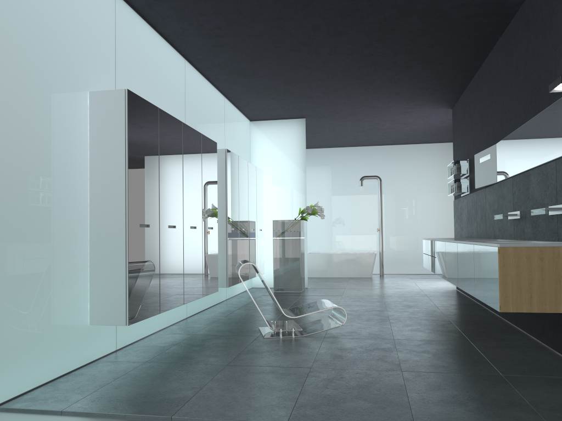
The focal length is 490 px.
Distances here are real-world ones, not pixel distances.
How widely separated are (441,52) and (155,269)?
5.07 metres

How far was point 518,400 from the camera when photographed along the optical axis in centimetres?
339

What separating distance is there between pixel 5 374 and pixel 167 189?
252 cm

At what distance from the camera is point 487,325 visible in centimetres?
617

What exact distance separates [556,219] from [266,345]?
314cm

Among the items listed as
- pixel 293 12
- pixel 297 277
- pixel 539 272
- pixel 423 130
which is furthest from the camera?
pixel 423 130

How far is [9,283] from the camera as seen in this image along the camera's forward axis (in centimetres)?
357

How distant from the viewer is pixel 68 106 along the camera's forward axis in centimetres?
431

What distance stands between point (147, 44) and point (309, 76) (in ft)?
9.78

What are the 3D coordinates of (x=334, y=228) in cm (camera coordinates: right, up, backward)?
(159, -21, -1446)

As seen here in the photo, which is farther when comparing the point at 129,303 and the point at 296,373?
the point at 129,303

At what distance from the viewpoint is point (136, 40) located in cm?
561

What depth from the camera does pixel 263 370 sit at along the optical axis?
13.9ft

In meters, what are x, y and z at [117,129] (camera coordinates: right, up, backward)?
(-1.54, 0.86, -4.57)

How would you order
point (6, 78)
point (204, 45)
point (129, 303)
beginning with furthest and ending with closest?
point (204, 45) > point (129, 303) > point (6, 78)

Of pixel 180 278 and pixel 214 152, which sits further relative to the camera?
pixel 214 152

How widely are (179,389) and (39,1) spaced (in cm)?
331

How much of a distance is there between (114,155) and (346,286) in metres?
7.43

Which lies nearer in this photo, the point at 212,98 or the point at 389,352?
the point at 389,352

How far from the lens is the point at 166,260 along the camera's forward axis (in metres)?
5.37

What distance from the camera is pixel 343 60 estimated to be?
7.29 meters

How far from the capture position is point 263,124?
432 inches

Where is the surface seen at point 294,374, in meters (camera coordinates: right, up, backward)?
(0.11, -1.30, -4.12)
